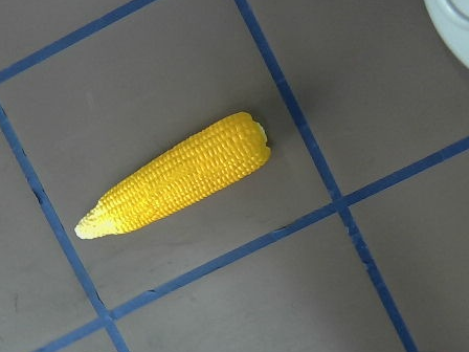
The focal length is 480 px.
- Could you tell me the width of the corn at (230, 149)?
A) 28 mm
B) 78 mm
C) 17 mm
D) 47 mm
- D
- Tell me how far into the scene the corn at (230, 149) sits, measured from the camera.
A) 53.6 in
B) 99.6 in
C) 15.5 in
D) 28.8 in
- C
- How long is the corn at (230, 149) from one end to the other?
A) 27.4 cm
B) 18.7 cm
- B
